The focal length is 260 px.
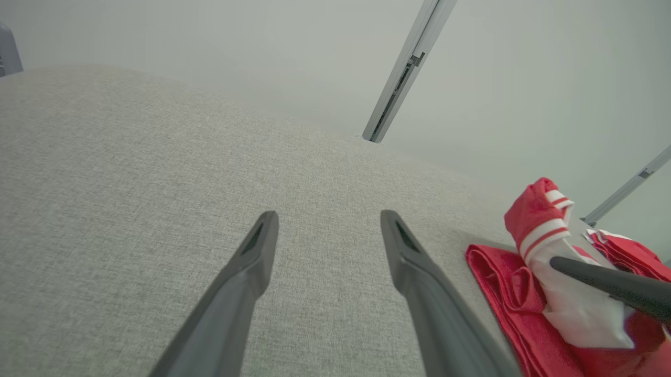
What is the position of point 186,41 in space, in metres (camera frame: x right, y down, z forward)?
(-0.371, -0.395, 0.619)

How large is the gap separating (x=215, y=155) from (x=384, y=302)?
20.3 cm

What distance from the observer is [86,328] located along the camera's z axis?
11.9 cm

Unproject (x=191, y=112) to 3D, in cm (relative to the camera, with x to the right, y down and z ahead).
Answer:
(-17.3, -10.5, 30.3)

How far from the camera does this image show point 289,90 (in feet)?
2.304

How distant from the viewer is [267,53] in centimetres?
64.4

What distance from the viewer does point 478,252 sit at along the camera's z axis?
0.253 meters

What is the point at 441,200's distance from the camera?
33.6 cm

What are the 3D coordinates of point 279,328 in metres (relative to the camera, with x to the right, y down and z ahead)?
(-0.033, 0.076, 0.151)

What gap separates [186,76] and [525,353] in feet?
2.786

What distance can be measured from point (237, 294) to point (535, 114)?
0.980 m

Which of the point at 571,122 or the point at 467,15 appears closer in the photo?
the point at 467,15

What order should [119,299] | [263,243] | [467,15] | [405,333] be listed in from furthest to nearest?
[467,15] > [405,333] > [119,299] > [263,243]

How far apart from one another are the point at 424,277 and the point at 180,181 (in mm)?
206

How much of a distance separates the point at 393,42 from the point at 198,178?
626 millimetres

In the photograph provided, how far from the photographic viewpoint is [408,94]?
2.361ft

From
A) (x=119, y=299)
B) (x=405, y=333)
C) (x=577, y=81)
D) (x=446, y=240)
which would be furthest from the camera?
(x=577, y=81)

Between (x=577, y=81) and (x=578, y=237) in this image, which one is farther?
(x=577, y=81)

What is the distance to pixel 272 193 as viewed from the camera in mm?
233

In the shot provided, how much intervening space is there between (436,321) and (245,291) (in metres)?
0.052

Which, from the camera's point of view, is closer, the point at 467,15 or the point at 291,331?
the point at 291,331

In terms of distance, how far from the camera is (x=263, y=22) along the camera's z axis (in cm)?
60.2

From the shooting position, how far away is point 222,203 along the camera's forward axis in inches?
8.03
